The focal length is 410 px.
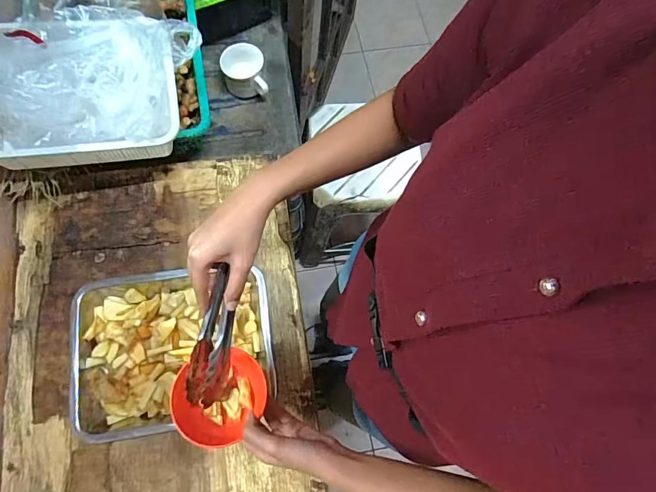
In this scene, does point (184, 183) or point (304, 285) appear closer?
point (184, 183)

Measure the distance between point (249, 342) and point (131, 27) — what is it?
494mm

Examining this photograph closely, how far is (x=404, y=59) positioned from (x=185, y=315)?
1.477 meters

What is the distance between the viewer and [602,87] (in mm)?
193

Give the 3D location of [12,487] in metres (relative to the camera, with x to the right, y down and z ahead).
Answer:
(-0.429, 0.328, 0.538)

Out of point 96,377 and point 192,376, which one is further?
point 96,377

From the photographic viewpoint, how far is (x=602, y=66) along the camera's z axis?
0.631ft

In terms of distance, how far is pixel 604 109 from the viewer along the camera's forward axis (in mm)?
193

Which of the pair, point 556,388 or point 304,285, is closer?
point 556,388

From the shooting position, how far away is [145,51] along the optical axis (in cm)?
59.4

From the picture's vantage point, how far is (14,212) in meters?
0.644

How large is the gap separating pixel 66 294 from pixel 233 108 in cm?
46.6

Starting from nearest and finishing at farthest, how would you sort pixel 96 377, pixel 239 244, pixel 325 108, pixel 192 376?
pixel 239 244
pixel 192 376
pixel 96 377
pixel 325 108

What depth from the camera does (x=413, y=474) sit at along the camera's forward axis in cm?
42.4

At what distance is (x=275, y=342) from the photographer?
62.9cm

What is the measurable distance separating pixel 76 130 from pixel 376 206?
2.186ft

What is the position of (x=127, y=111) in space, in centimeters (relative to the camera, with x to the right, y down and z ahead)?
(-29.7, -19.9, 59.4)

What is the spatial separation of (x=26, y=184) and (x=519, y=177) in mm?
667

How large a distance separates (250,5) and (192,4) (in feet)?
0.441

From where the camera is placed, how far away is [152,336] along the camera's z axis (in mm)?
571

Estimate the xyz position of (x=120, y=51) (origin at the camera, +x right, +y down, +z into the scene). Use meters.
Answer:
(-0.309, -0.288, 0.596)

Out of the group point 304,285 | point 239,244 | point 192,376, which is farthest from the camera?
point 304,285

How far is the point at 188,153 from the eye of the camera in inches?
30.20
